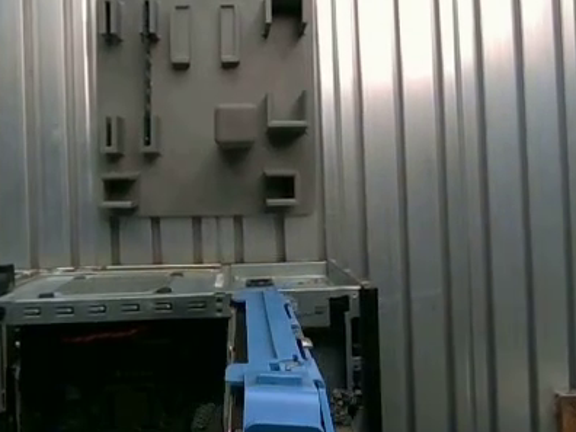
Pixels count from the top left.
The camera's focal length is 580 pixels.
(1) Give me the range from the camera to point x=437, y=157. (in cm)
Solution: 56.7
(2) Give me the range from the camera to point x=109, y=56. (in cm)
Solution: 52.8
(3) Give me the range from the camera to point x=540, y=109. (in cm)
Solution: 57.4
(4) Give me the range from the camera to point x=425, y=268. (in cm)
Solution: 56.9
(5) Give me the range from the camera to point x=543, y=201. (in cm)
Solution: 57.7
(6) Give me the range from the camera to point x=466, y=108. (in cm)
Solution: 56.8
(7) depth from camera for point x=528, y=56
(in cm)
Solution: 57.2
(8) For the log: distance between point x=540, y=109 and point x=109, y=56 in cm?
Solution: 41.8
